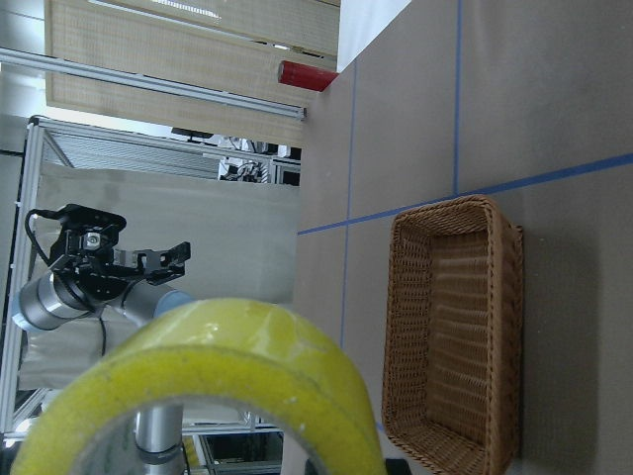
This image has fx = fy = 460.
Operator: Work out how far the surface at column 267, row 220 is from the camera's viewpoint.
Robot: 188.7 cm.
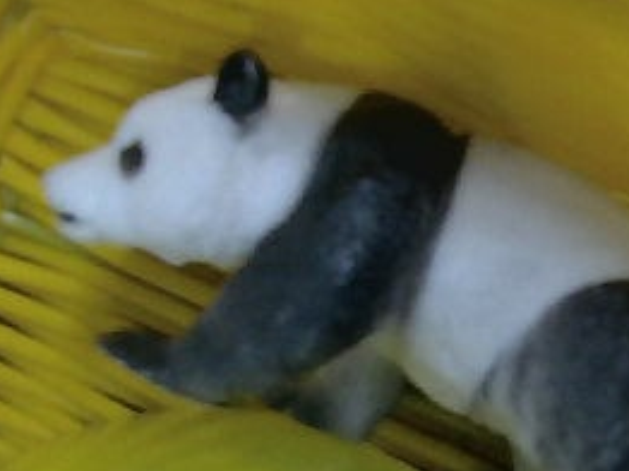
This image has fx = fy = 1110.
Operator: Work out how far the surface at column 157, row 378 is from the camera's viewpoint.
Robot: 14.0 cm.
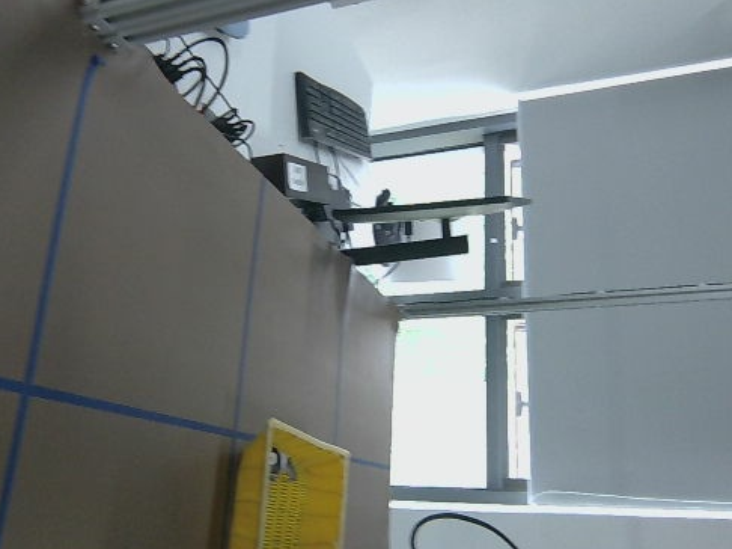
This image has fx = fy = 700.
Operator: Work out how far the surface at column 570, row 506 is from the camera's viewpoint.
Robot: 265.0 cm.
